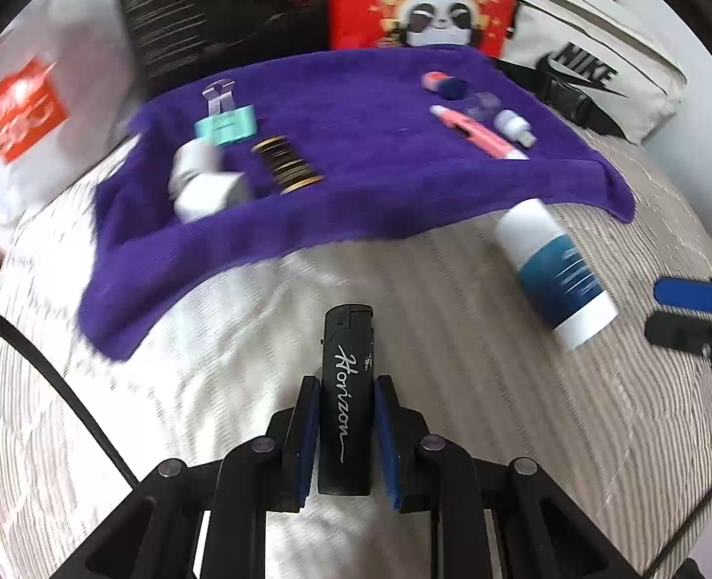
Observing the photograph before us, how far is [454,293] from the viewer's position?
148 mm

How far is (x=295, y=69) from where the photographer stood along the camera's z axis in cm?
23.1

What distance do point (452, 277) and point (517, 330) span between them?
4.3 cm

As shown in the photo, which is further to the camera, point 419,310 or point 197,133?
point 197,133

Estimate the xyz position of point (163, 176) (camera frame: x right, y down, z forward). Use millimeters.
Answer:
(-128, -78, 167)

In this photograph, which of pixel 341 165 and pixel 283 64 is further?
pixel 283 64

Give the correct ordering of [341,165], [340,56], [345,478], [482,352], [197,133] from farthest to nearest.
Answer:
[340,56] > [197,133] > [341,165] > [482,352] > [345,478]

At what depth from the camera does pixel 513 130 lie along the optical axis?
199mm

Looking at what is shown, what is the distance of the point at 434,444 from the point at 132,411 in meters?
0.140

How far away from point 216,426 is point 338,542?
0.237ft

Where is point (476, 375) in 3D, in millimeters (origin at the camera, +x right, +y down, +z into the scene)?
(55, 38, 128)

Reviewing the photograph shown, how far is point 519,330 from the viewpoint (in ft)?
0.454

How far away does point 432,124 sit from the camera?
21.6 cm

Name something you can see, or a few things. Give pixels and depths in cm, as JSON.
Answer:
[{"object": "lighter", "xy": [347, 385], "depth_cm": 11.4}, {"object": "purple towel", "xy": [351, 125], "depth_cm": 21.1}, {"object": "pale striped bedcover", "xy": [451, 385], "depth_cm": 12.6}]

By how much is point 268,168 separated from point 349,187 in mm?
75

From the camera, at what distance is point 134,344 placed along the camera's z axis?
12.9cm

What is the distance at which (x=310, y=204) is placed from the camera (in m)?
0.132

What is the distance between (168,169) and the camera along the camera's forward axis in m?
0.175
